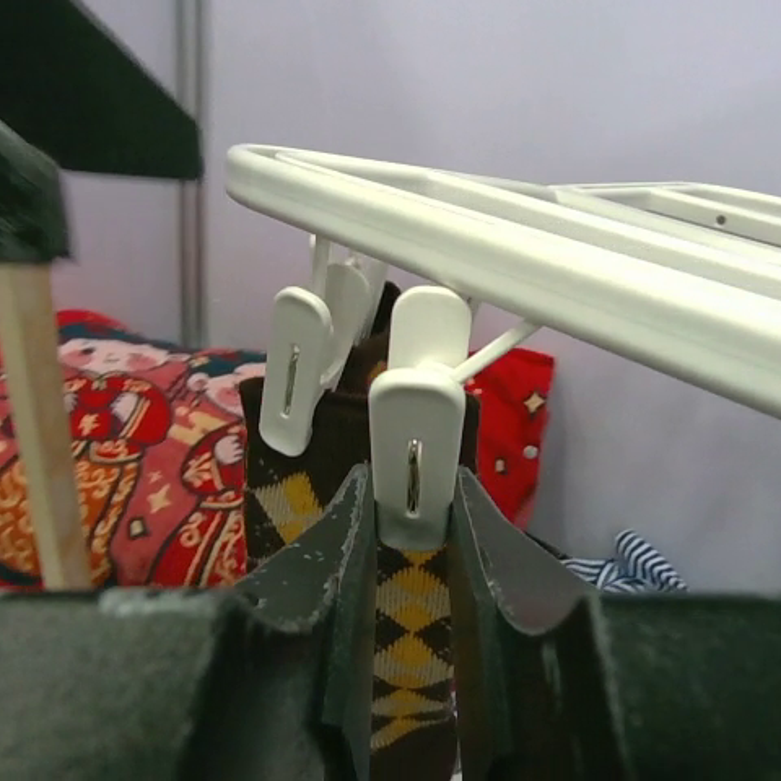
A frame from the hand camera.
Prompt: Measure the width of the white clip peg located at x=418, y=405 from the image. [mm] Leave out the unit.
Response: 17

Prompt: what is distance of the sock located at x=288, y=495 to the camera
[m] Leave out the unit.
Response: 0.181

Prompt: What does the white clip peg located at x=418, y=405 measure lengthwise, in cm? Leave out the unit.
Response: 5.3

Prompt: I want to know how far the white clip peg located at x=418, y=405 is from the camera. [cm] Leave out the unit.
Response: 11.7

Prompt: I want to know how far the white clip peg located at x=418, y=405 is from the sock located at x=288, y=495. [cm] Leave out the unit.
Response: 7.9

